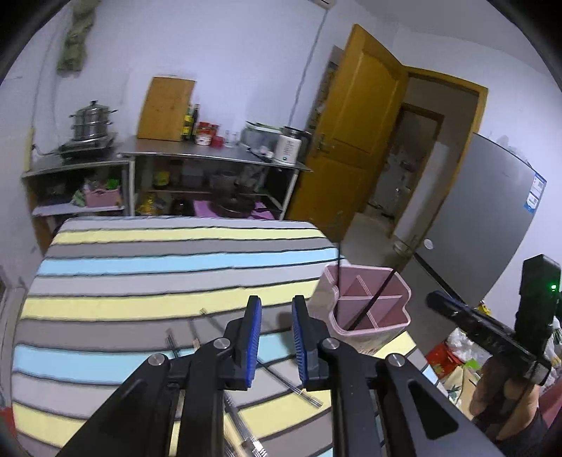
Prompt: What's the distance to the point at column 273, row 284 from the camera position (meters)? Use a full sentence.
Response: Looking through the camera, the point at column 273, row 284 is about 0.429m away.

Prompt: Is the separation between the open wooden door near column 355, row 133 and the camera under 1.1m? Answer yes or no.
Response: no

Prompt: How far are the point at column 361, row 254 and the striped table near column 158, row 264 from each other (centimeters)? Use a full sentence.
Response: The vector from the point at column 361, row 254 to the striped table near column 158, row 264 has a length of 214.7cm.

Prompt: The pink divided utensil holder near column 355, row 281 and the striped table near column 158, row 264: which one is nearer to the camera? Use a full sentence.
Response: Out of the pink divided utensil holder near column 355, row 281 and the striped table near column 158, row 264, closest to the camera is the pink divided utensil holder.

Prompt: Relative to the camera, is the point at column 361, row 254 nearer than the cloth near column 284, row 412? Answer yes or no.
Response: no

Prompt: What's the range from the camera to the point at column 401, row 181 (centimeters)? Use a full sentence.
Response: The depth of the point at column 401, row 181 is 352.6cm.

